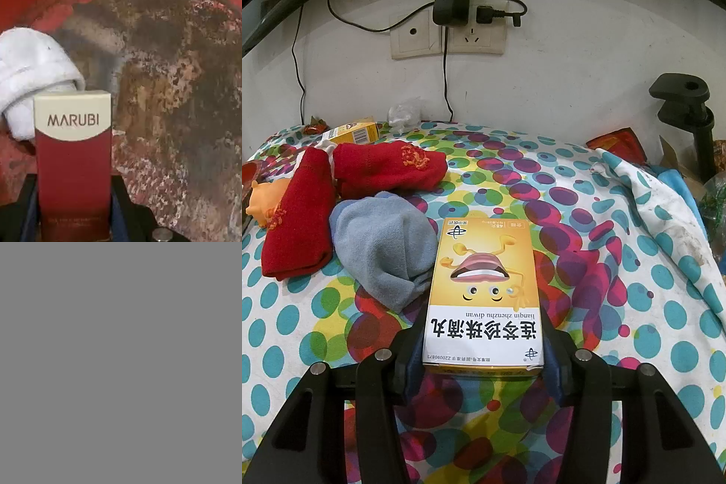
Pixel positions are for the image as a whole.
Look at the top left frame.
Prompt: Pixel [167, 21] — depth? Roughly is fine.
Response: 0.20m

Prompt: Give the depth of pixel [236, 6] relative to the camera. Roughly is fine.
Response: 0.23m

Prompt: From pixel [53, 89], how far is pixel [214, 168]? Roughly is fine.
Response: 0.10m

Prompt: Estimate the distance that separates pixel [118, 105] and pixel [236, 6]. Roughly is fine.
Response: 0.17m

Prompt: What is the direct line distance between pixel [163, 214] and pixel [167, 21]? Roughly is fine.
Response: 0.14m

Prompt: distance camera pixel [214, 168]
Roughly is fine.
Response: 0.16m

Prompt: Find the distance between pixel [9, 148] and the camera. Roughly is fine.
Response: 0.14m

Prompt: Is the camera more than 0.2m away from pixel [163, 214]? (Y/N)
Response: N

